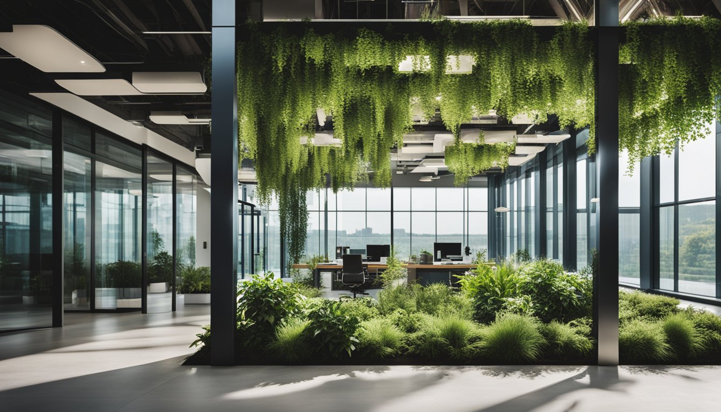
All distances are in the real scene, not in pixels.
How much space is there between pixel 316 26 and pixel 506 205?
14339 mm

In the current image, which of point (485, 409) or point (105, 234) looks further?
point (105, 234)

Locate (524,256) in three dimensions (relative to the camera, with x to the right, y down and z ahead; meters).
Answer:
(5.08, 1.55, 14.35)

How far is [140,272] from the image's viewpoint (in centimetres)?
913

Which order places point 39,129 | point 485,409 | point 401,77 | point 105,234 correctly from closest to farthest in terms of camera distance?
point 485,409 → point 401,77 → point 39,129 → point 105,234

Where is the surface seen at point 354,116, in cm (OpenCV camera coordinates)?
(-7, -116, 605)

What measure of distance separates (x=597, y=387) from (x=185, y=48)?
6399mm

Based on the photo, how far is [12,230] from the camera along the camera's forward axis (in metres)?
6.34

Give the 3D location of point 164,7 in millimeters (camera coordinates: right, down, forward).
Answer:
(-2367, -2400, 5613)

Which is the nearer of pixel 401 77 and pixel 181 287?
pixel 401 77

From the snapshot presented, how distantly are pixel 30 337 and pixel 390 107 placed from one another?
225 inches

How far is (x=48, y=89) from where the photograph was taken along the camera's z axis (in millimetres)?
6492

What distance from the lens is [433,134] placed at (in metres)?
9.68

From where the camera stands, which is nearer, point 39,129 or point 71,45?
point 71,45

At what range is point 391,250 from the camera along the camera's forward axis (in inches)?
482

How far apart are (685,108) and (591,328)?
8.64ft

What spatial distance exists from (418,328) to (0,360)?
457cm

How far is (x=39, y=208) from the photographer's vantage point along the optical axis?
686cm

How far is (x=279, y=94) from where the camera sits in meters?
5.30

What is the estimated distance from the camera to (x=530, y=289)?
613cm

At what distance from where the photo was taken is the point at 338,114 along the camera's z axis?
581 cm

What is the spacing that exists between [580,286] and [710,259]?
5244mm

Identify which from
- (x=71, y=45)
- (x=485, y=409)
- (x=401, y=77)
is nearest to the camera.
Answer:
(x=485, y=409)
